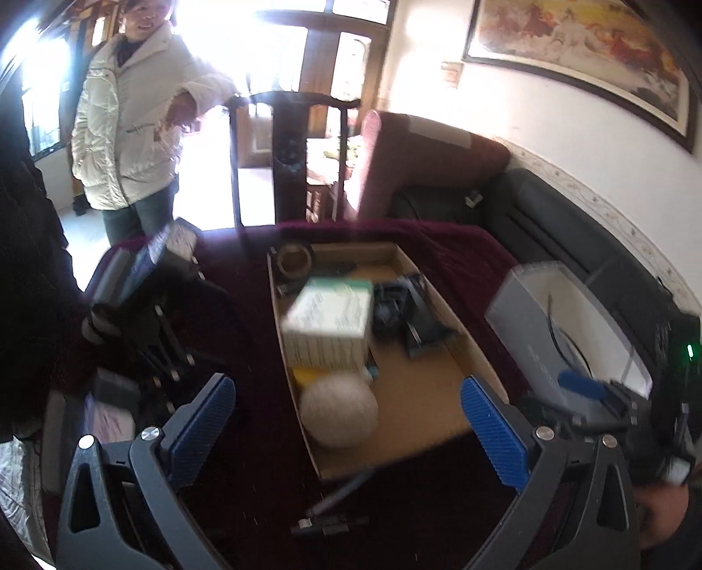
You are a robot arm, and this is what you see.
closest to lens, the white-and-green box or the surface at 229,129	the white-and-green box
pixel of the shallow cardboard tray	443,307
